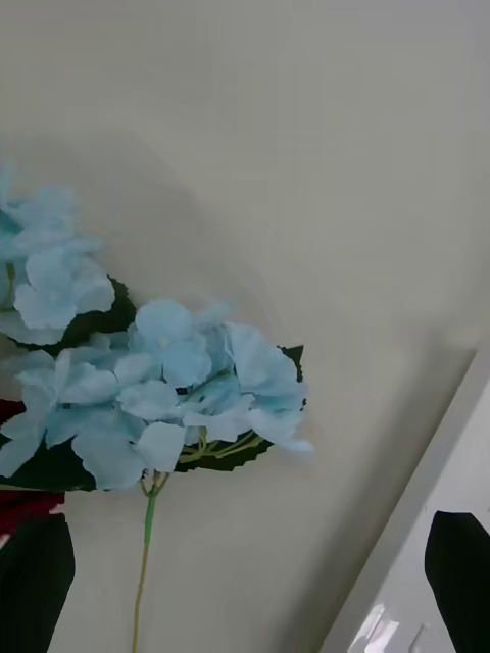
When pixel (155, 130) and pixel (140, 395) are compared by camera distance, the farther is pixel (155, 130).
Along the camera's viewing axis, pixel (218, 264) is twenty-seven centimetres out.
Checking pixel (86, 446) against pixel (285, 253), the farther from the camera turns out to be pixel (285, 253).
The real-world distance between pixel (285, 253) and pixel (218, 264) is approximately five centimetres.
